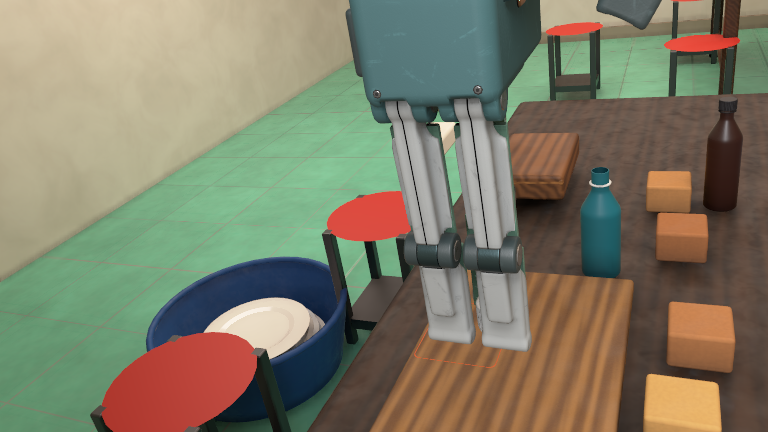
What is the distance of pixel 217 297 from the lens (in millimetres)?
2371

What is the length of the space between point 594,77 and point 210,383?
3.393m

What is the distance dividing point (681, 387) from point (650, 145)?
806mm

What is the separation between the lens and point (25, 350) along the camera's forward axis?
8.275 feet

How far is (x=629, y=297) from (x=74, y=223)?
11.043 ft

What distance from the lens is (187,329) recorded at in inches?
89.42

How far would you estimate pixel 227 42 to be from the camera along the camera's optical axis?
4.643m

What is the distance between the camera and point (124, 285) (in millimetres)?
2881

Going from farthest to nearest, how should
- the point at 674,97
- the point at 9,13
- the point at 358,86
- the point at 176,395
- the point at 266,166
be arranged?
the point at 358,86
the point at 266,166
the point at 9,13
the point at 674,97
the point at 176,395

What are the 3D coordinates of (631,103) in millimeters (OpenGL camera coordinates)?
(630, 286, -1592)

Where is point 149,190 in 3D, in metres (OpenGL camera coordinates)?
(-1.485, 0.161, -3.960)

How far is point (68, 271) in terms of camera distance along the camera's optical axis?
10.189 ft

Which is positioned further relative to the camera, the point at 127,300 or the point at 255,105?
the point at 255,105

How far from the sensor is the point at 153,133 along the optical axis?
4013 millimetres

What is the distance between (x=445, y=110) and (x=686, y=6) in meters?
5.799

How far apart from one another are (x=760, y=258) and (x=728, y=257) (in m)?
0.041

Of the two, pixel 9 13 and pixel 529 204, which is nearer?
pixel 529 204

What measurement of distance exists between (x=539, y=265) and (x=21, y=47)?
3164mm

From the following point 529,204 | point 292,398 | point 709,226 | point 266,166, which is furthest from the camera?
point 266,166

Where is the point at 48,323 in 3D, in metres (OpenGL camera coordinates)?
(-1.440, -0.461, -2.684)

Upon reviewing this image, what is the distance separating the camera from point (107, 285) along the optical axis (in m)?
2.907

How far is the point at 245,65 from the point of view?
15.911 feet

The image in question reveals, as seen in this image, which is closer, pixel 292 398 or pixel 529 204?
pixel 529 204
